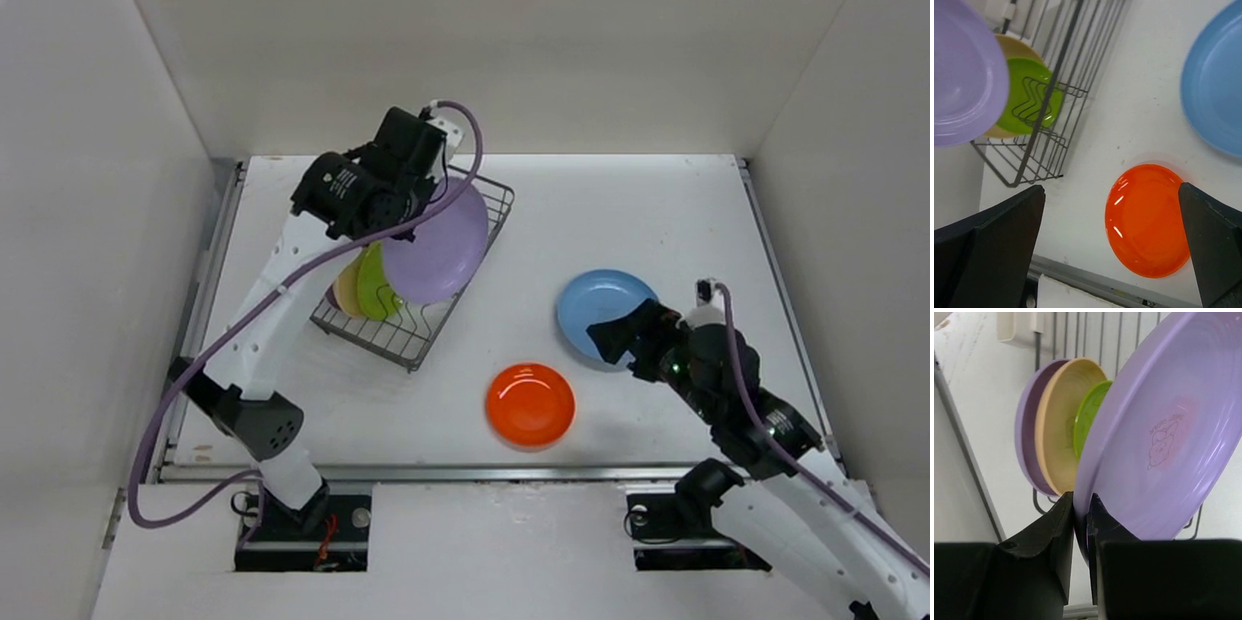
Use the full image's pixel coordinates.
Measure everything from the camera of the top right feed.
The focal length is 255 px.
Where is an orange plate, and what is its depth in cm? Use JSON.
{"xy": [1145, 218], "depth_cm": 35.8}
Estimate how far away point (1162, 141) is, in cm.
36.5
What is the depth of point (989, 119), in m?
0.33
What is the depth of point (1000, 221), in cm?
9.6
